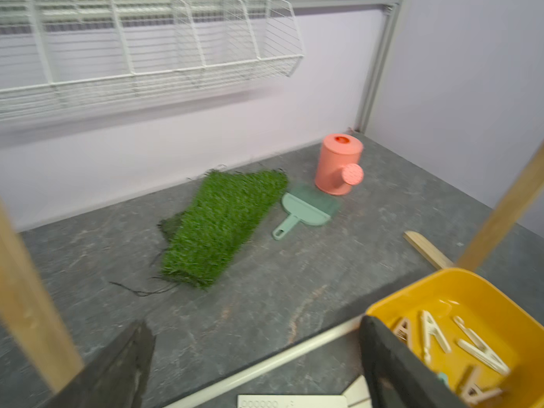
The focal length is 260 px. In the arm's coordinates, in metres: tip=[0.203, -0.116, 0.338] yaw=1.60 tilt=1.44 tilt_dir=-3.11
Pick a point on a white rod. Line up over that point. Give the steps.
White rod: at (188, 403)
Going straight down, the gripper lands: below the picture
Offset right in the picture ≈ -0.076 m
Offset up in the picture ≈ 0.080 m
Picture right, in the arm's axes = (cos(yaw), sin(yaw)) = (cos(1.60), sin(1.60)) = (-0.029, 1.000)
Picture up, in the arm's axes = (-sin(yaw), cos(yaw)) = (-1.000, -0.029)
Move = offset right × picture right + offset up × picture up = -0.076 × (-0.029, 1.000) + 0.080 × (-1.000, -0.029) = (-0.078, -0.078) m
Goal = tip + move = (0.203, -0.116) + (-0.078, -0.078) = (0.125, -0.194) m
Length of the move = √((-0.078)² + (-0.078)²) = 0.110 m
Lined up before moving (within 0.02 m)? 0.110 ≥ 0.02, so no
